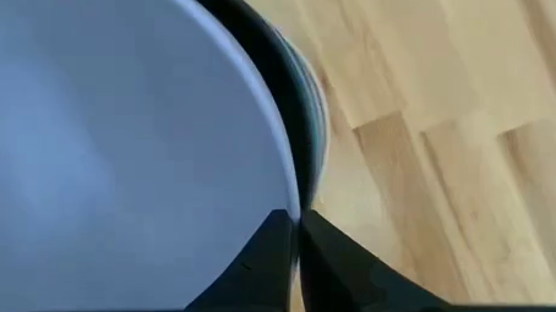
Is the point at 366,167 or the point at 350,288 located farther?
the point at 366,167

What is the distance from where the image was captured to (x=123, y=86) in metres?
0.114

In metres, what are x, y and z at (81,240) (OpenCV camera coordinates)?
(-0.067, 0.029, 0.131)

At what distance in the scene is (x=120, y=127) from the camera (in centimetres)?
12.1

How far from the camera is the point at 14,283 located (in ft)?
0.432

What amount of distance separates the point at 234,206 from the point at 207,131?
2.3 centimetres

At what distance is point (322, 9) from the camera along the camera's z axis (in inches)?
11.52

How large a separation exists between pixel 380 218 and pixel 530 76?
143 mm

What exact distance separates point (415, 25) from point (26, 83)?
0.248 metres

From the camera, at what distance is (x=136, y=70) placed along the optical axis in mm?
109

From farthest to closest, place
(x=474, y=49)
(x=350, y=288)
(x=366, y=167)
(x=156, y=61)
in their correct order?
(x=366, y=167)
(x=474, y=49)
(x=156, y=61)
(x=350, y=288)

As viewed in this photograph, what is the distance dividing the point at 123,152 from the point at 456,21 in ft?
0.806

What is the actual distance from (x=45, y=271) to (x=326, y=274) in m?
0.109

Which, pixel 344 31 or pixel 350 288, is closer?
pixel 350 288

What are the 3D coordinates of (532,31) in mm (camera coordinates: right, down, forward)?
(167, -82, 268)

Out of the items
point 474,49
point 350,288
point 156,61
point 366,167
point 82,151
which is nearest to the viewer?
point 350,288

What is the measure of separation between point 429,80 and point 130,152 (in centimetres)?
23.1

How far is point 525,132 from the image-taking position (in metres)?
0.281

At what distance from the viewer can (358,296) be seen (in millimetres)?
61

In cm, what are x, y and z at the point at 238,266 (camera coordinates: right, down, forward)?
(-0.7, 2.0, 7.2)

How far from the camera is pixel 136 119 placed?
0.387 feet

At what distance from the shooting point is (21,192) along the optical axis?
5.02 inches

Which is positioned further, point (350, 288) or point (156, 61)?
point (156, 61)
